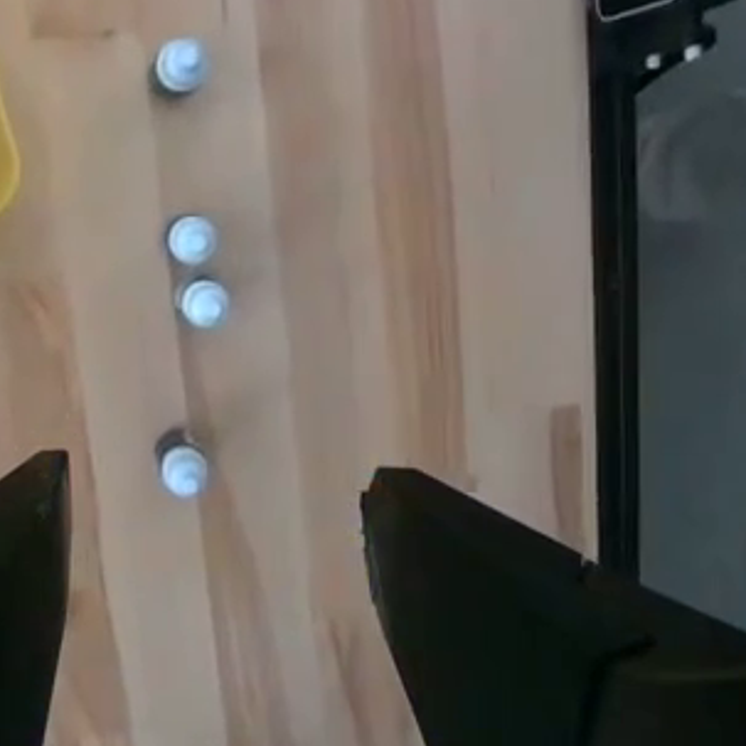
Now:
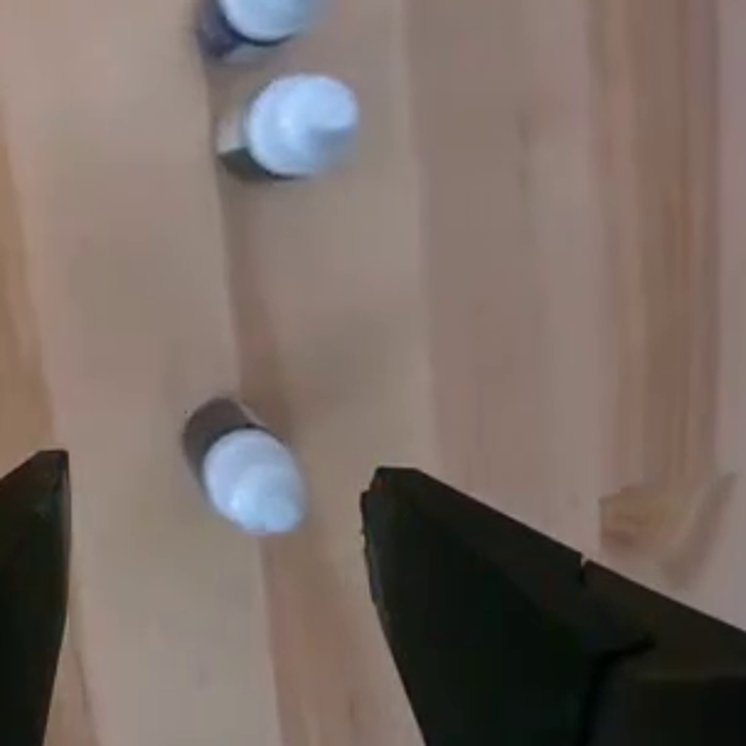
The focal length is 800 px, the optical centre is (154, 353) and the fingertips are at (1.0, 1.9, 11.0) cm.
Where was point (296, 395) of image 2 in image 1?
[217, 427]
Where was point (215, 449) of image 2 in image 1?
[167, 455]
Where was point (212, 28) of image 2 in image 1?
[170, 252]
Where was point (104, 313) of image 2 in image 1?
[114, 384]
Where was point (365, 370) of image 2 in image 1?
[255, 415]
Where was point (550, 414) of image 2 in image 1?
[362, 439]
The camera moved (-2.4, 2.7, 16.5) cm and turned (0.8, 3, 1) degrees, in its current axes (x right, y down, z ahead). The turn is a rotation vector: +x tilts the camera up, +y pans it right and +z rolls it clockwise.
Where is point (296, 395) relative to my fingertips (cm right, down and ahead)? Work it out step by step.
Match in image 1: (217, 427)
Lens distortion: small
With the camera's turn undone = (217, 427) rotated by (-0.8, -3, -1) degrees = (176, 437)
Parallax in x = 176 − 296 = -120 px
Pixels from centre = 176 − 154 = 22 px
Depth = (focal length × move right − pixels from centre × move ahead) ÷ parallax = (800 × (-2.4) − 22 × 16.5) ÷ (-120) = (-1920 − 363) ÷ (-120) = -2283 ÷ (-120) = 19.0 cm
Right of the camera = (x − centre x) × depth ÷ focal length = (296 − 154) × 19.0 ÷ 800 = 3.4 cm
Down from the camera = (y − centre y) × depth ÷ focal length = (395 − 353) × 19.0 ÷ 800 = 1.0 cm
Offset = (right, down, depth) − fingertips = (3.4, 1.0, 19.0) − (1.0, 1.9, 11.0) = (2.4, -0.9, 8.0) cm
Between the fingers? no
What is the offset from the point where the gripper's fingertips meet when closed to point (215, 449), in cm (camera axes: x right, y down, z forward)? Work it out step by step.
Match in image 1: (167, 455)
Lens distortion: small
With the camera's turn undone = (167, 455) rotated by (-0.8, -3, -1) degrees = (127, 467)
Parallax in x = 127 − 215 = -88 px
Pixels from centre = 127 − 154 = -27 px
Depth = (focal length × move right − pixels from centre × move ahead) ÷ parallax = (800 × (-2.4) − (-27) × 16.5) ÷ (-88) = (-1920 − (-445.5)) ÷ (-88) = -1474.5 ÷ (-88) = 16.8 cm
Right of the camera = (x − centre x) × depth ÷ focal length = (215 − 154) × 16.8 ÷ 800 = 1.3 cm
Down from the camera = (y − centre y) × depth ÷ focal length = (449 − 353) × 16.8 ÷ 800 = 2.0 cm
Offset = (right, down, depth) − fingertips = (1.3, 2.0, 16.8) − (1.0, 1.9, 11.0) = (0.3, 0.1, 5.8) cm
Between the fingers? no
